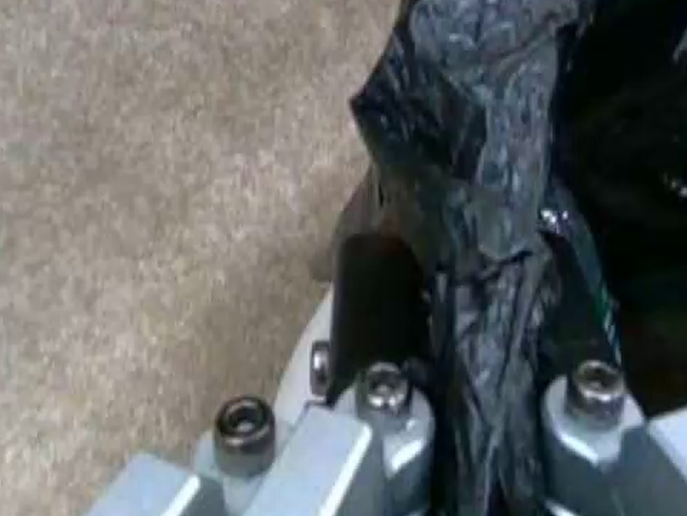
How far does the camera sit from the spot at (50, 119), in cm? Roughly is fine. Maybe 36 cm.
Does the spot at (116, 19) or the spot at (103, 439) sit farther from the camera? the spot at (116, 19)
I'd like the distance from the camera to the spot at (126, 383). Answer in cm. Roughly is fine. Somewhere near 34 cm.
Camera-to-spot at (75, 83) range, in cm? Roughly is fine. Roughly 37 cm from the viewpoint.
